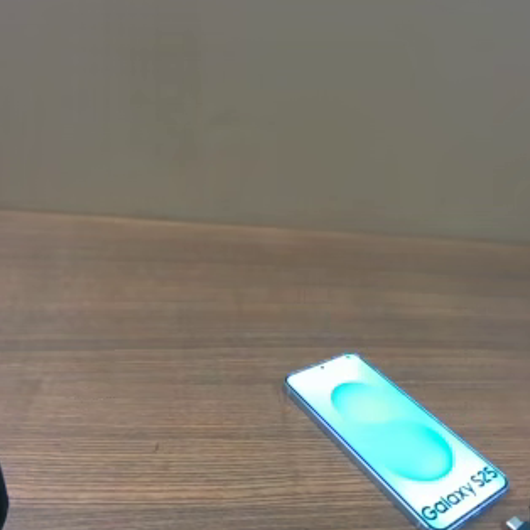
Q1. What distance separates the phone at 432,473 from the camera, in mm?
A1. roughly 327 millimetres

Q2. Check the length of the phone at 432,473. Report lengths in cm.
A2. roughly 14.4 centimetres

